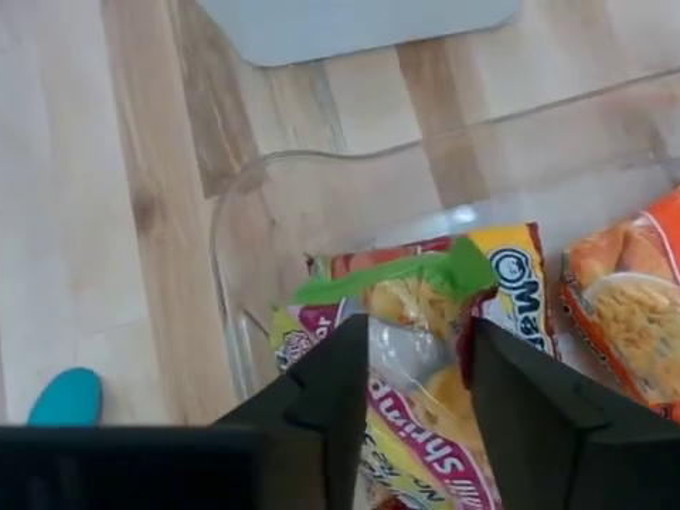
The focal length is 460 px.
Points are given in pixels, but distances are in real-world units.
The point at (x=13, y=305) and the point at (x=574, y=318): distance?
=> 12.2 inches
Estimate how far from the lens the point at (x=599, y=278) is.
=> 8.0 inches
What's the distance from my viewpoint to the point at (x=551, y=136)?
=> 10.1 inches
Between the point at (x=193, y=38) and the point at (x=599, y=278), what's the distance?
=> 10.8 inches
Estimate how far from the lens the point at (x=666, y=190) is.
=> 9.5 inches
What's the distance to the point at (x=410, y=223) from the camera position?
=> 10.2 inches
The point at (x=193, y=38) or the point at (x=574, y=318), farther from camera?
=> the point at (x=193, y=38)
